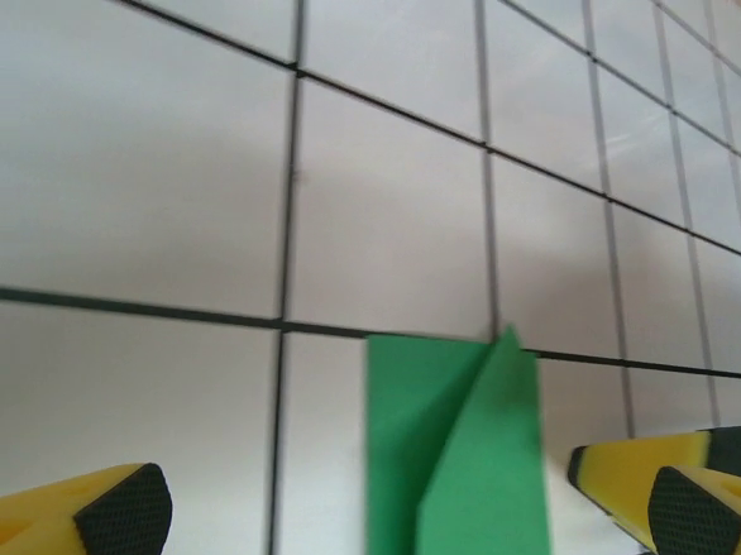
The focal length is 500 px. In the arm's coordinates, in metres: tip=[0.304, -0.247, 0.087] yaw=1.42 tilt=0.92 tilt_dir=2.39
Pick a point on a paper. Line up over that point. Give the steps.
Paper: at (449, 506)
Spot straight below the gripper: (258, 468)
Error right in the image ≈ 0.076 m
Error up in the image ≈ -0.017 m
Image right, in the arm's axes = (cos(yaw), sin(yaw)) = (cos(1.42), sin(1.42)) = (0.150, 0.989)
Image up, in the arm's axes = (-sin(yaw), cos(yaw)) = (-0.989, 0.150)
Move = error right * image right + error up * image up = 0.076 * (0.150, 0.989) + (-0.017) * (-0.989, 0.150) = (0.028, 0.073) m
Target = tip + move = (0.304, -0.247) + (0.028, 0.073) = (0.332, -0.174) m
Length of the move = sqrt(0.028^2 + 0.073^2) = 0.078 m
Lined up before moving (within 0.02 m)? 0.078 >= 0.02, so no
